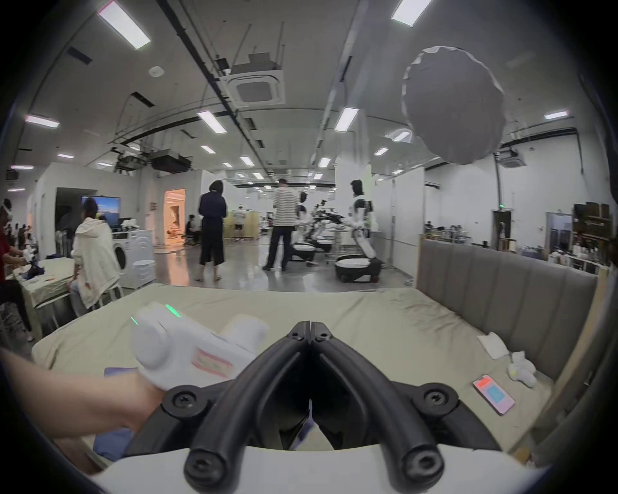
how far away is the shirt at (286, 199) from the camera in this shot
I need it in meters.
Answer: 3.069 meters
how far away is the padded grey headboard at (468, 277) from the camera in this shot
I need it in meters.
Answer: 0.647 meters
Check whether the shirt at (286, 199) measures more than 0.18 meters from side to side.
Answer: yes
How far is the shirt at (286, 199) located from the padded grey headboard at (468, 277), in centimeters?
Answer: 284.2 centimeters
